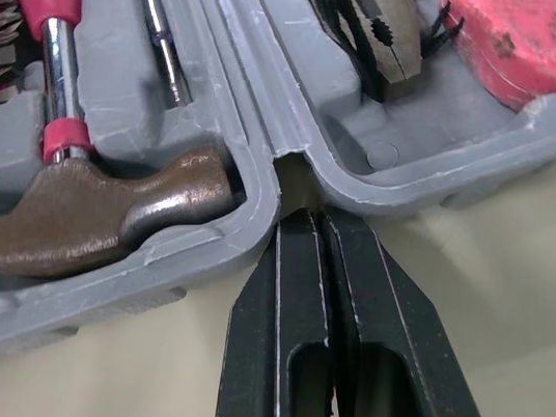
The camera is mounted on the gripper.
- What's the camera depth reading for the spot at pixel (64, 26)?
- 4.6 inches.
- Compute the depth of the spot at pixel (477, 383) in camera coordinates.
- 3.5 inches.
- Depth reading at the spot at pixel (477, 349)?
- 3.6 inches.
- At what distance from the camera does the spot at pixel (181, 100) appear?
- 4.2 inches.
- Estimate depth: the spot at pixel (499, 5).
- 3.7 inches.
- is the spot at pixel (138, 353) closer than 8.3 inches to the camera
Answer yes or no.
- Yes.
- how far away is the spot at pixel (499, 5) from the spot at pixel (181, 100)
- 3.2 inches.
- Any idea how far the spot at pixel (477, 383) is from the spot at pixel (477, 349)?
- 0.3 inches.
